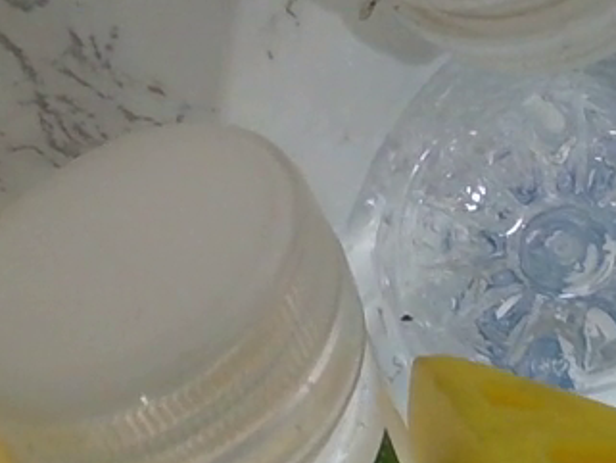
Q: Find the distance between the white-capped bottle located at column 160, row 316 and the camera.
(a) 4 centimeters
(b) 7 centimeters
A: b
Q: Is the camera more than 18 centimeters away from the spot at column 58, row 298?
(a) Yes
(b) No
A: b
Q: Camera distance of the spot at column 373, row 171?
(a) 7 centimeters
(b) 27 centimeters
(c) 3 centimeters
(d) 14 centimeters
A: d
